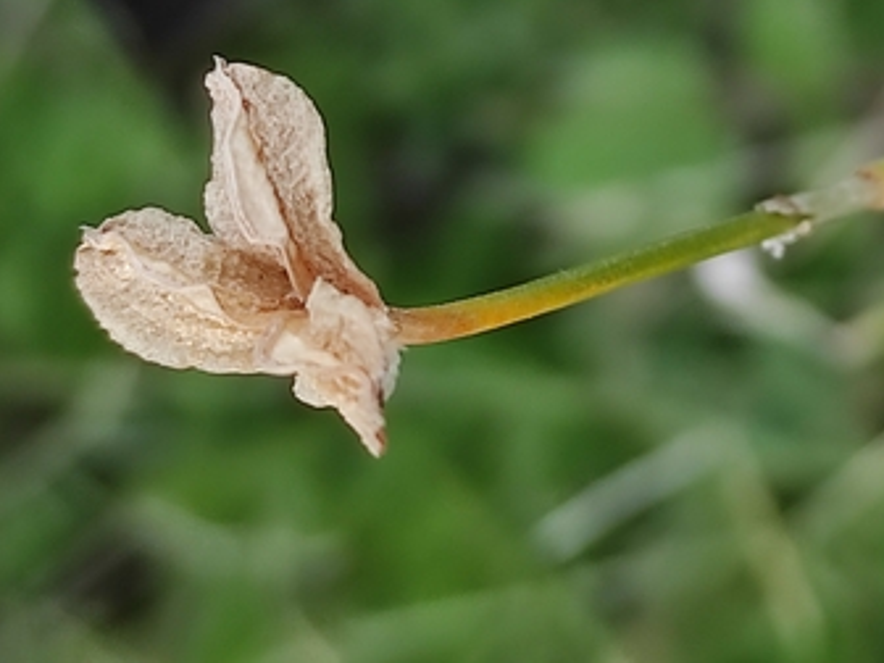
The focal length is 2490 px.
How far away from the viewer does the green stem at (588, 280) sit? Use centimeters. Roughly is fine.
8 cm
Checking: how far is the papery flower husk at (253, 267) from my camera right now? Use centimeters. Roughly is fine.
7 cm
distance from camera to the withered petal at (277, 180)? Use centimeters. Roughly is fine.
7 cm
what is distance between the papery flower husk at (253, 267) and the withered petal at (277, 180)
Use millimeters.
3 mm
